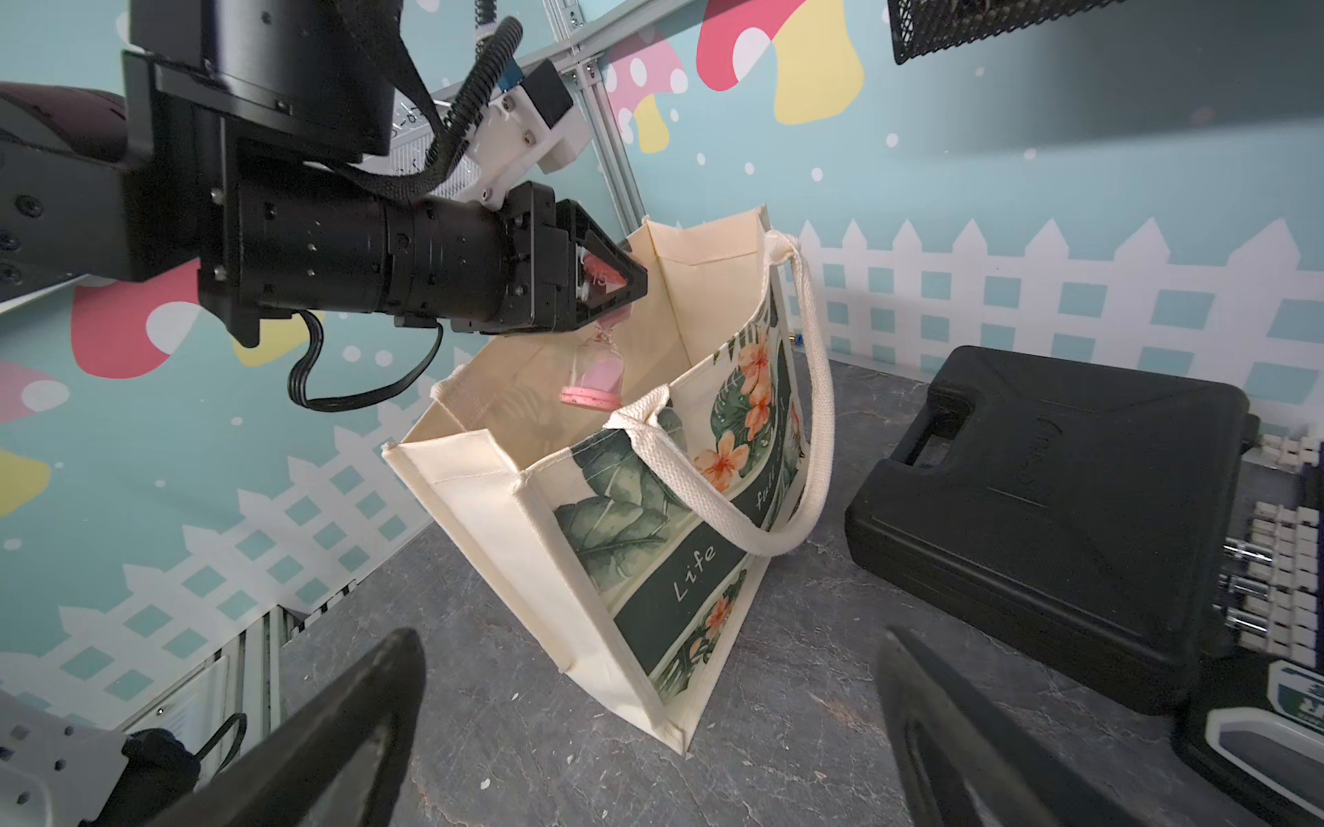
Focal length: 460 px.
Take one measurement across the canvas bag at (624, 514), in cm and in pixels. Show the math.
Actual size ~ 28.3 cm
Edges: (511, 609), (824, 348)
Size in the image = sqrt((824 - 511)**2 + (609 - 348)**2) = 408 px
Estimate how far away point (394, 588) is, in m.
0.571
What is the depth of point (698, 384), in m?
0.240
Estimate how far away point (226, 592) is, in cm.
58.4
